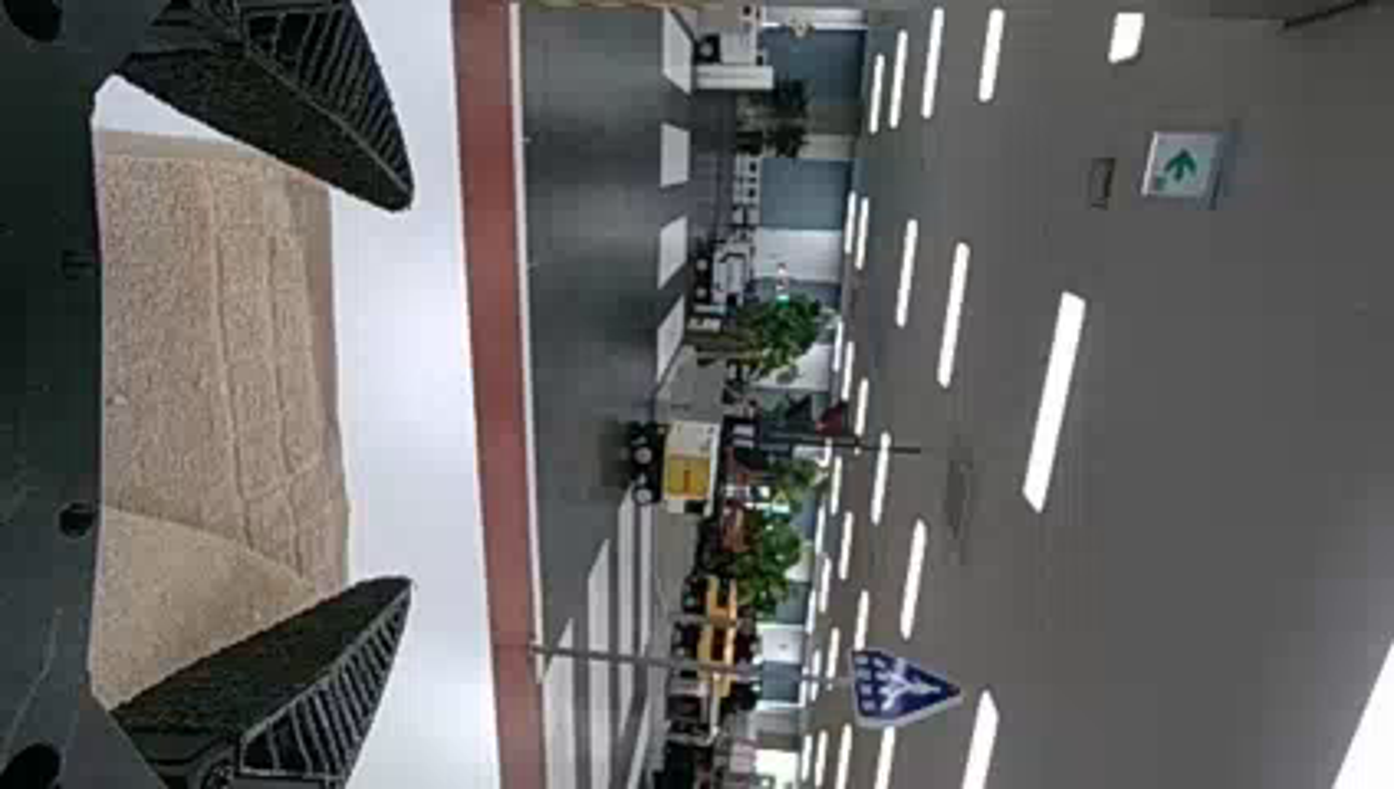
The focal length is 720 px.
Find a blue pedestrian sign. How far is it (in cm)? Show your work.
Position in the image: (902, 695)
Endpoints: (853, 688), (958, 688)
Apparent size = 958 - 853 = 105 px
True size ~ 48.7 cm
Distance = focal length * true size / apparent size = 720 * 48.7 / 105 = 333.9 cm
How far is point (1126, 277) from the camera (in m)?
3.31
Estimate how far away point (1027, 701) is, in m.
4.11
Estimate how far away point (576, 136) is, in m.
3.73
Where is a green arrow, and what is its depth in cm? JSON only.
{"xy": [1181, 162], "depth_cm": 261.6}
